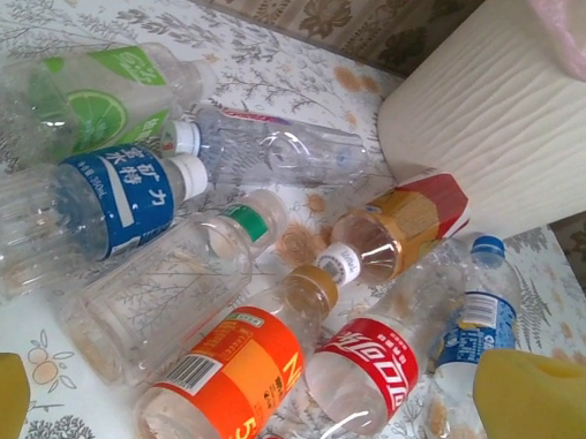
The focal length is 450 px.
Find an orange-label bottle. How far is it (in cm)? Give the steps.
Location: (239, 373)
Opposite edges: (204, 337), (273, 410)
Size in pixels = sqrt((273 - 204)**2 + (410 - 337)**2) = 100 px
Actual size ~ 5.4 cm
Depth = focal length * actual size / size in pixels = 450 * 5.4 / 100 = 24.3 cm
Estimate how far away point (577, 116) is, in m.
0.35
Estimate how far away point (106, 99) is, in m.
0.28
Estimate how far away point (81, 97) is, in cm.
26.7
